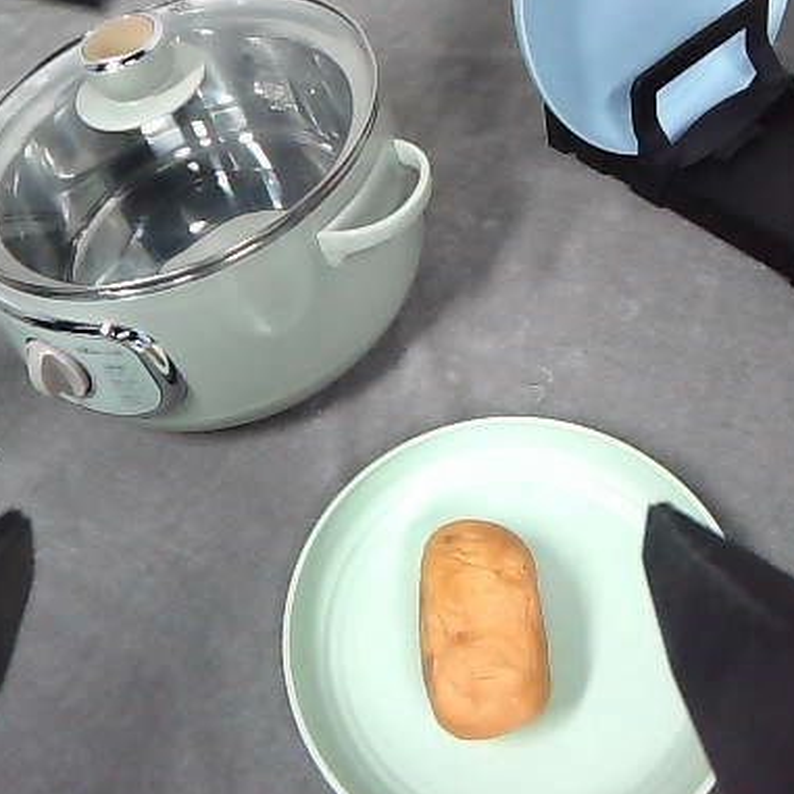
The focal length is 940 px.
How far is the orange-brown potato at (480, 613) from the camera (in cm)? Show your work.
True size ≈ 8.7 cm
Opposite edges: (473, 519), (491, 737)
Size in pixels = sqrt((491 - 473)^2 + (737 - 519)^2) = 219 px
Distance = focal length * true size / size in pixels = 940 * 8.7 / 219 = 37.3 cm
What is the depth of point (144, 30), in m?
0.47
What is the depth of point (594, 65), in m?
0.56
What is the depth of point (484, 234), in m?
0.59
